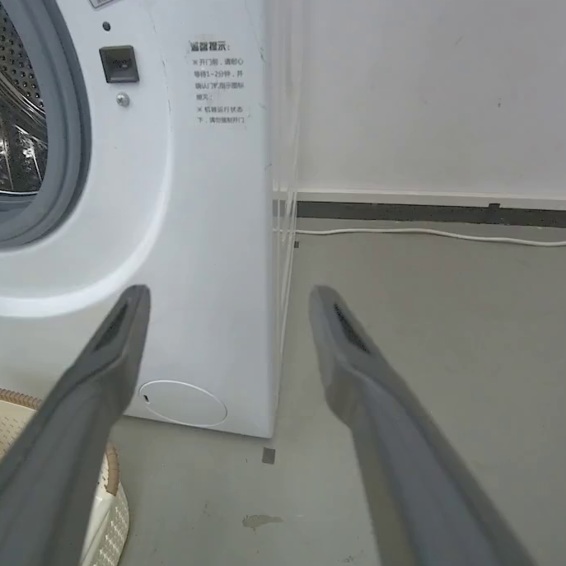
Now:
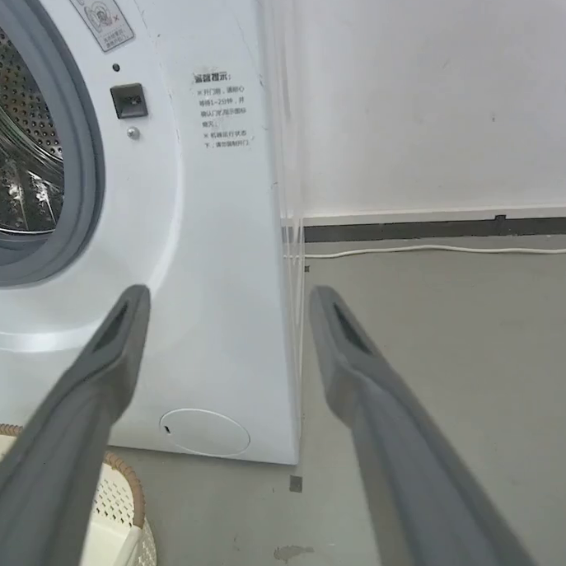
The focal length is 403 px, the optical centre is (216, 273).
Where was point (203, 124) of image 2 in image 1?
[197, 97]
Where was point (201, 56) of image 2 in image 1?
[199, 22]
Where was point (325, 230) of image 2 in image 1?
[318, 206]
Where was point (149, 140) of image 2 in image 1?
[139, 109]
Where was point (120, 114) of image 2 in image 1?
[109, 78]
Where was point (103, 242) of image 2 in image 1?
[88, 211]
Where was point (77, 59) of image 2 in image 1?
[64, 13]
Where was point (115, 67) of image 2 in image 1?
[105, 25]
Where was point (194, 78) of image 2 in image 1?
[190, 46]
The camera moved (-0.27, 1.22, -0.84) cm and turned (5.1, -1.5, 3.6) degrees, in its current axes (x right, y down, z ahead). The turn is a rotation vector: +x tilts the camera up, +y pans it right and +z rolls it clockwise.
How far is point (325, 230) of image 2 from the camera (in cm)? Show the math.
Match in image 1: (318, 206)
Lens distortion: small
Without the rotation = (318, 206) rotated by (-5.1, 1.5, -3.6) degrees = (325, 236)
Parallax in y = 236 − 230 = 6 px, too small to triangulate
Depth ≈ 89.6 cm
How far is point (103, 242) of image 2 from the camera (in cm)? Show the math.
Match in image 1: (88, 211)
Lens distortion: small
Without the rotation = (88, 211) rotated by (-5.1, 1.5, -3.6) degrees = (98, 255)
Parallax in y = 255 − 242 = 13 px
Pixels from centre = 255 − 273 = -18 px
Depth = (focal length × move down − pixels from centre × move ahead) ÷ parallax = (403 × 1.22 − (-18) × (-0.84)) ÷ 13 = (491.66 − 15.12) ÷ 13 = 476.54 ÷ 13 = 36.7 cm
